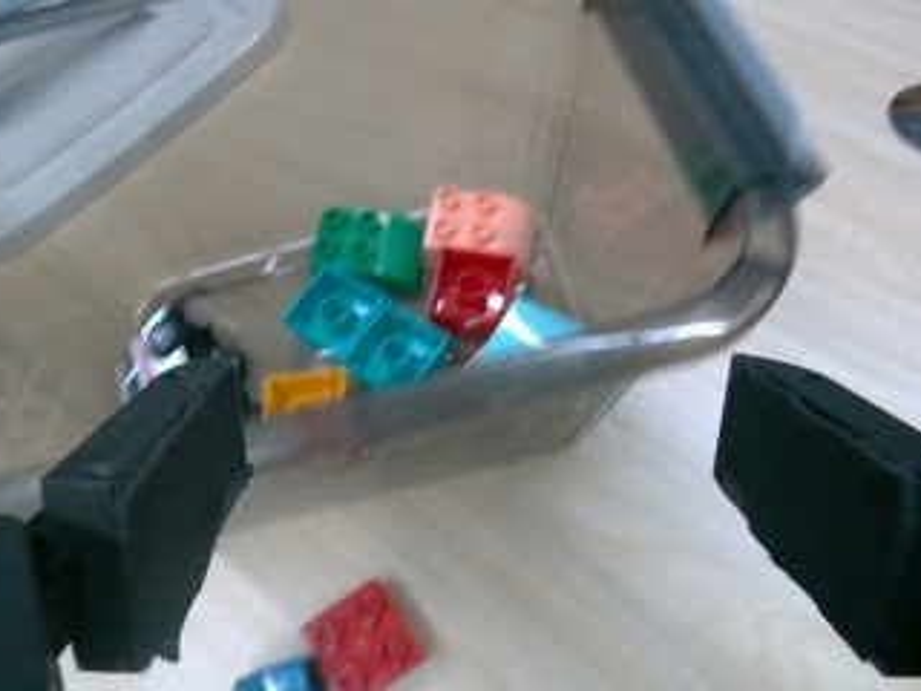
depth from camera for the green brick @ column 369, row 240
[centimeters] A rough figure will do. 27 centimeters.
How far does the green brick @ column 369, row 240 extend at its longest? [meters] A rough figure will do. Roughly 0.05 meters at its longest.
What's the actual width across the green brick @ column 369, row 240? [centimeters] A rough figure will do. roughly 3 centimeters
